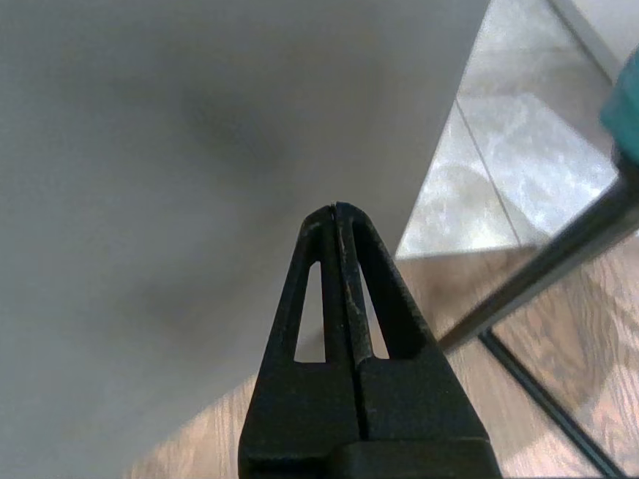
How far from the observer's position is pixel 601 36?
1201mm

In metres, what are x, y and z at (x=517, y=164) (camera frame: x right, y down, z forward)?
(0.445, -0.171, 1.088)

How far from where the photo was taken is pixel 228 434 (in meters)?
0.743

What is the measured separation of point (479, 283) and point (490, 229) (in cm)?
13.2

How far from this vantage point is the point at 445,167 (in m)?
1.072

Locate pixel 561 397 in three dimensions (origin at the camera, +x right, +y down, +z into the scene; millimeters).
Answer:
(402, 264, 806)

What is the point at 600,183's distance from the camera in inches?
41.87

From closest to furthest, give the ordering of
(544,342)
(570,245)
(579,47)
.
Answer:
1. (570,245)
2. (544,342)
3. (579,47)

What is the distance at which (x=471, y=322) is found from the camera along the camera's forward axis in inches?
25.54

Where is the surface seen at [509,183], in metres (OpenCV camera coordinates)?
(0.414, -0.123, 1.054)

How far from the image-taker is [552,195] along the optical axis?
40.96 inches

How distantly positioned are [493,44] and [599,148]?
1.378 ft

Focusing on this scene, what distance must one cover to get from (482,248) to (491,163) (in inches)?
9.31

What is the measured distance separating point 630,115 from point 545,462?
62.1 cm

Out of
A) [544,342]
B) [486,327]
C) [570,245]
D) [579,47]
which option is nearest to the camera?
[570,245]

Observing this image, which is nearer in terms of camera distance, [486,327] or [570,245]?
[570,245]

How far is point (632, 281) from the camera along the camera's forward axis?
0.930 m

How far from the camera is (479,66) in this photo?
4.166 ft

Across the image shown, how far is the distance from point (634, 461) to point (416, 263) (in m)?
0.457

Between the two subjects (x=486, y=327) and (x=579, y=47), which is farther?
(x=579, y=47)

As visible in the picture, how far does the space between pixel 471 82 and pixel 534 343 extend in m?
0.703

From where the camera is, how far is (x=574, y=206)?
102.6 cm

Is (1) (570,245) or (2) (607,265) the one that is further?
(2) (607,265)
